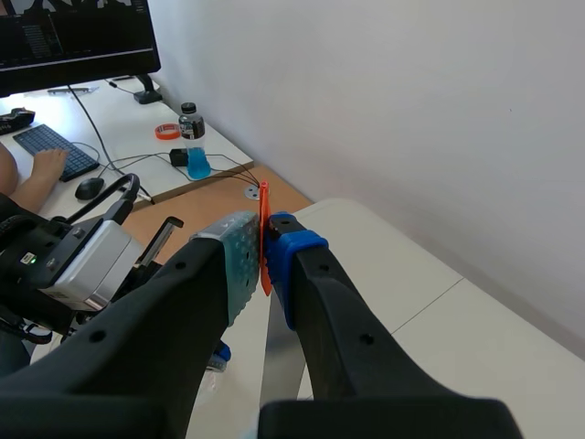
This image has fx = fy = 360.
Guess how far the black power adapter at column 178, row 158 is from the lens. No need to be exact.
I'd estimate 1.12 m.
